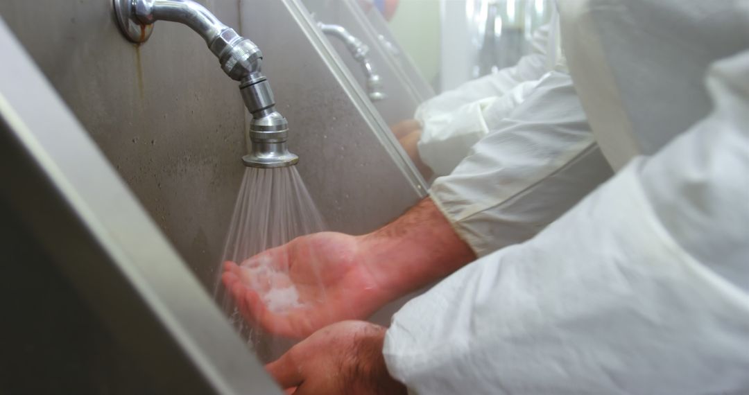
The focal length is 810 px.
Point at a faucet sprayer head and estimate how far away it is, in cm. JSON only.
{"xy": [265, 127], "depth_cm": 80.4}
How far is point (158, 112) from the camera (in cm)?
87.9
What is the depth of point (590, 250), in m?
0.645
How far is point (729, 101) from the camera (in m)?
0.622
